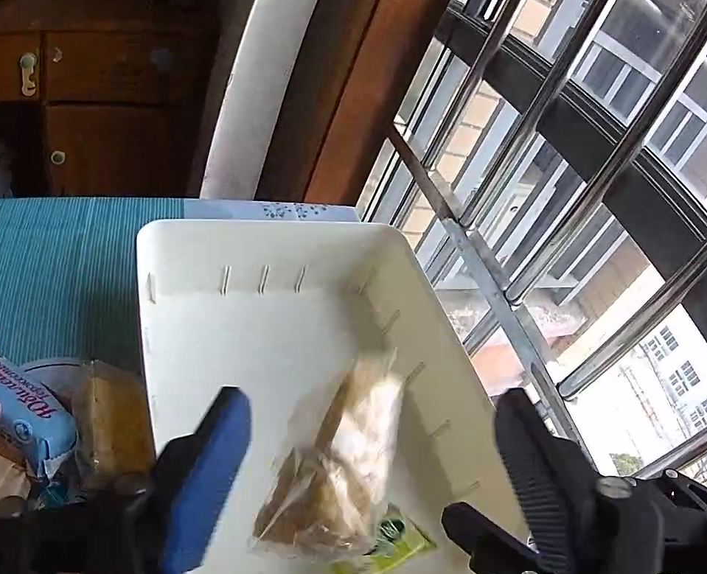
please estimate depth for the surface at (169, 93)
Answer in centimeters. Write numbers in words. seventy-nine centimetres
What's the camera depth reading for the surface at (357, 340)? Answer in centimeters. Write numbers in words. forty-four centimetres
How far away from the viewer does the surface at (96, 310) sit? Answer in centimeters. Write numbers in words. thirty-six centimetres
depth from camera for the surface at (87, 57)
Answer in centimeters. Write numbers in words. sixty-six centimetres
